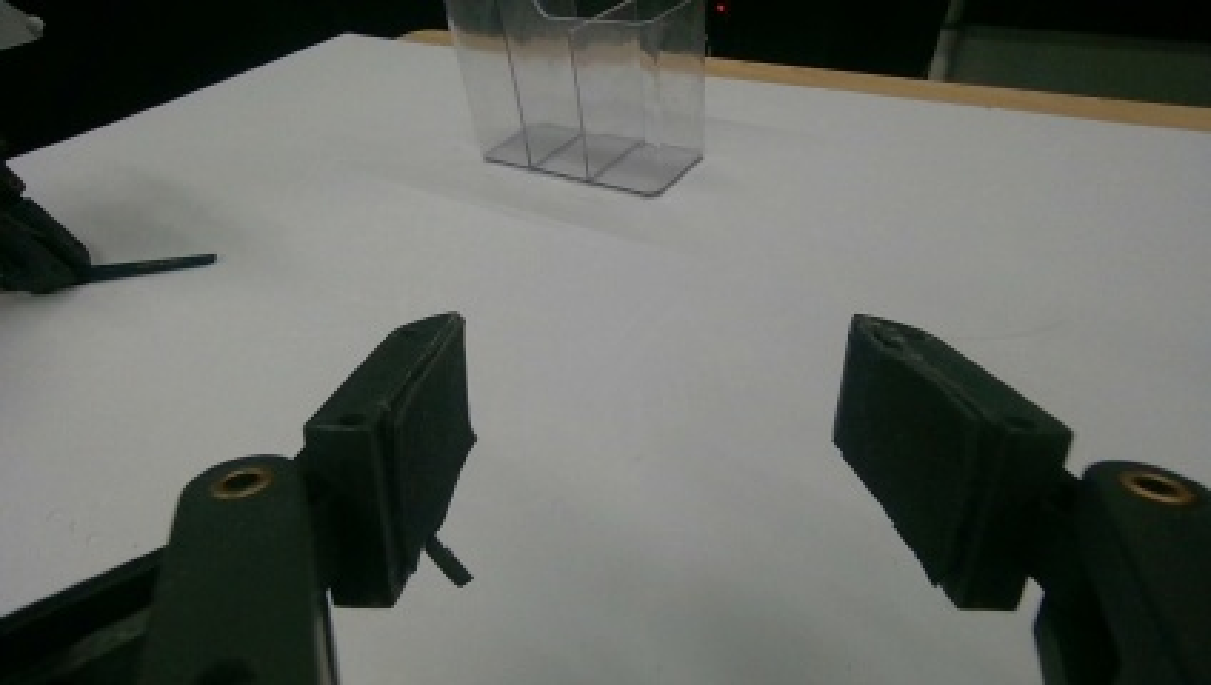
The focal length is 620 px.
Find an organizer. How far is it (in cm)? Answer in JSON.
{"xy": [581, 69], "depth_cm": 29.9}
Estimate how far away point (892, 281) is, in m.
0.26
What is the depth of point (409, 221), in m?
0.34
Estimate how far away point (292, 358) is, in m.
0.26
